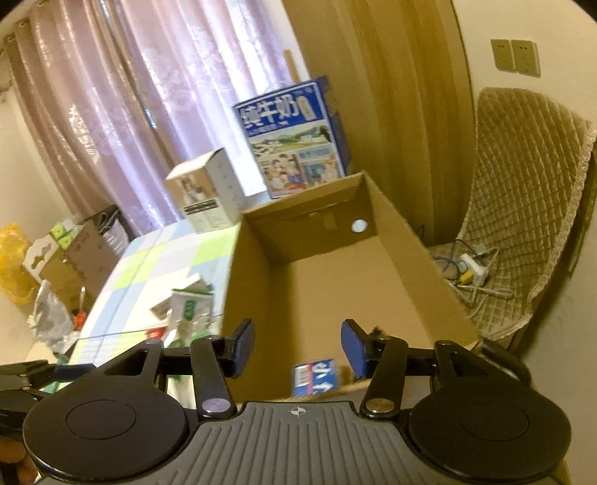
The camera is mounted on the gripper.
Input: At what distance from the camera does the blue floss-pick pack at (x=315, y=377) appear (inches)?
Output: 11.3 in.
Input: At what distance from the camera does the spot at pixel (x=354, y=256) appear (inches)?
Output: 18.5 in.
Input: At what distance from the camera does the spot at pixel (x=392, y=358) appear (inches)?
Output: 3.2 in.
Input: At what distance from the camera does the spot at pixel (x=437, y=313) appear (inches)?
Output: 10.1 in.
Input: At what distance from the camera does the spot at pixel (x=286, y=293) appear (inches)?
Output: 17.9 in.
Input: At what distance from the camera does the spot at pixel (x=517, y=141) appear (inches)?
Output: 19.1 in.
